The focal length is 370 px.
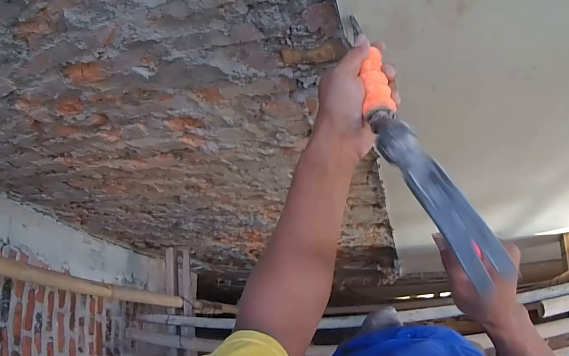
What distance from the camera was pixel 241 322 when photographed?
36.1 cm

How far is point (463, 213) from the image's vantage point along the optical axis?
180mm

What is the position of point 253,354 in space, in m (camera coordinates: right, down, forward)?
(-0.032, 0.148, 0.285)

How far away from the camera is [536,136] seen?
1.967 ft

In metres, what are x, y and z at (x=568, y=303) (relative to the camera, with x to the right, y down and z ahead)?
(1.115, 0.520, 1.065)

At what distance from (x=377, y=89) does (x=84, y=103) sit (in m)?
0.607

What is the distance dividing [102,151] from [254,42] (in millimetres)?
577

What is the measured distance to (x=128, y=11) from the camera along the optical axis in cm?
43.7

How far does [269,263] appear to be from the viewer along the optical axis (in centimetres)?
35.8

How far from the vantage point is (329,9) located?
1.397 feet

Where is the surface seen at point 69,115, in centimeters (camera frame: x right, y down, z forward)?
(-48.2, -13.5, 69.3)

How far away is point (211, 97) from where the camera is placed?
0.634m

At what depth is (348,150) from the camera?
33.6 centimetres

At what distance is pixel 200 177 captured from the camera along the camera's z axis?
3.252 ft
